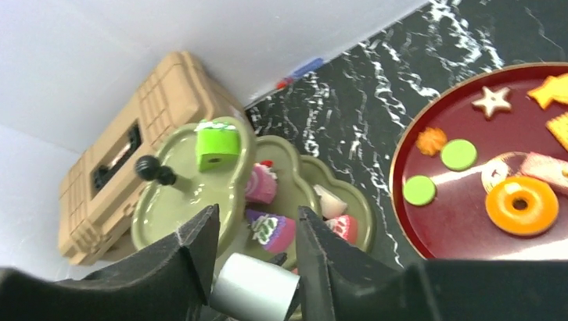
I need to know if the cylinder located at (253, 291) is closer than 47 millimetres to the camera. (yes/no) No
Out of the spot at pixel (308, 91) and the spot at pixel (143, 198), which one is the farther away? The spot at pixel (308, 91)
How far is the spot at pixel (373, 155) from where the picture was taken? 567 millimetres
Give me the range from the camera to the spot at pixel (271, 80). 774 millimetres
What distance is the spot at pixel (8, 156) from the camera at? 764 millimetres
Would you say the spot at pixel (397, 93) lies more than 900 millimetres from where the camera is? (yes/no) No
